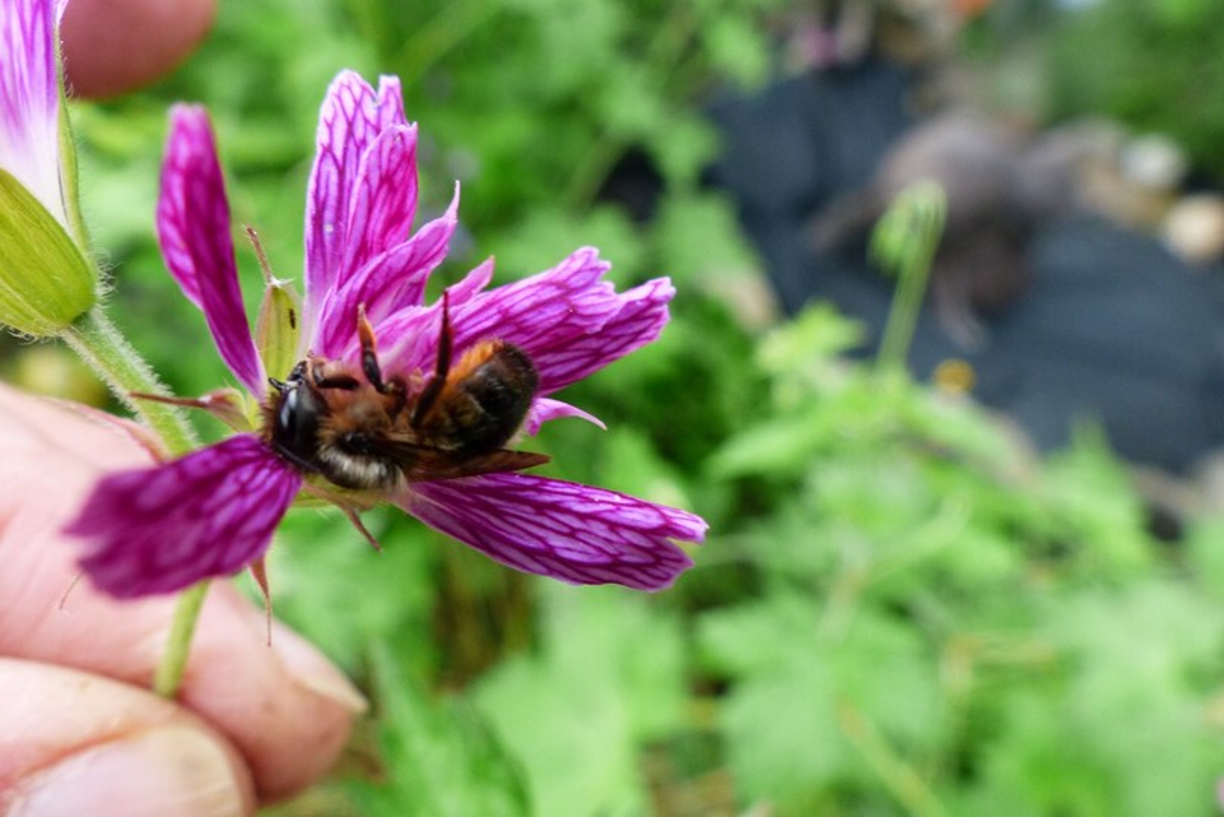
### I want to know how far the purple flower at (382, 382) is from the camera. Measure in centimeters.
6.0cm

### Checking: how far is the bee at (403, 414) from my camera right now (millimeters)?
60mm

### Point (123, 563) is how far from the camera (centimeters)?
5.0cm

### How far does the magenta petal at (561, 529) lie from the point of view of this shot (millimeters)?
62mm

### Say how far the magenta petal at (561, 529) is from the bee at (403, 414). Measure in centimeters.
0.9cm

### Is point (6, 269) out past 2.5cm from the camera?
yes

